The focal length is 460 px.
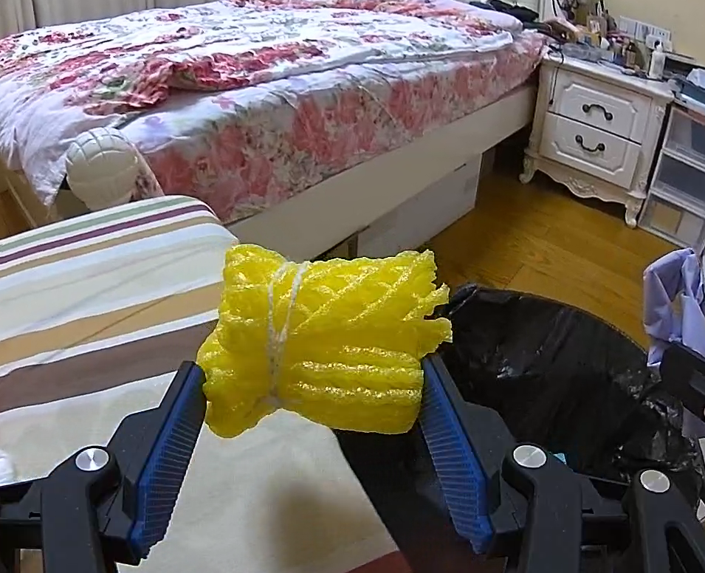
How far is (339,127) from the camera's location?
0.808 metres

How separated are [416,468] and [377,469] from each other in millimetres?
57

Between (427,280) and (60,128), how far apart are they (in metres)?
0.594

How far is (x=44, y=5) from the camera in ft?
5.901

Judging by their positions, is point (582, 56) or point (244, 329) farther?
point (582, 56)

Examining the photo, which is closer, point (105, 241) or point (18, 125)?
point (105, 241)

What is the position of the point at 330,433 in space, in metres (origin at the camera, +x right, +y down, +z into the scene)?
(-0.009, 0.066, 0.196)

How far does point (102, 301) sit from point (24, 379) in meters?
0.072

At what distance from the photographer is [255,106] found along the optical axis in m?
0.647

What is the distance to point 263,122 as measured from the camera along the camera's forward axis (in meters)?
0.663

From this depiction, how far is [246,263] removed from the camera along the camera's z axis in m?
0.116

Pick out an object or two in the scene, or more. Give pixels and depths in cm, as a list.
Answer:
- bed (273, 71): 71.3 cm
- striped bench (318, 499): 16.8 cm

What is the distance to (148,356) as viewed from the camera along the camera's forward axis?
8.60 inches

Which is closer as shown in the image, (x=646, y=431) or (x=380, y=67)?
(x=646, y=431)

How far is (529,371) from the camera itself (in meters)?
0.363

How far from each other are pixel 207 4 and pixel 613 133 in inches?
81.74

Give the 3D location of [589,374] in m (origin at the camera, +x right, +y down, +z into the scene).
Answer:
(0.201, 0.076, 0.342)

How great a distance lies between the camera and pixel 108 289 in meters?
0.256
